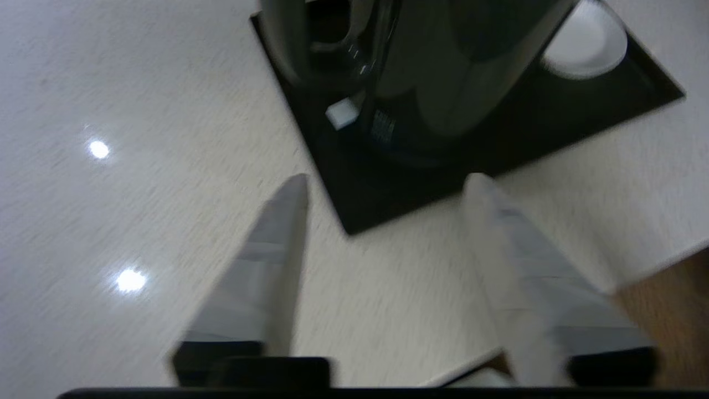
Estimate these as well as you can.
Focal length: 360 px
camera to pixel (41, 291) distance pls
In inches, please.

10.8

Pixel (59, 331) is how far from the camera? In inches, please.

10.5

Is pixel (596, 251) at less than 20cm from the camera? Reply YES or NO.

NO.

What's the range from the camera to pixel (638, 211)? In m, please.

0.321

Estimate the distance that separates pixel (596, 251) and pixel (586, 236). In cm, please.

1.5

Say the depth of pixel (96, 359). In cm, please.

26.0

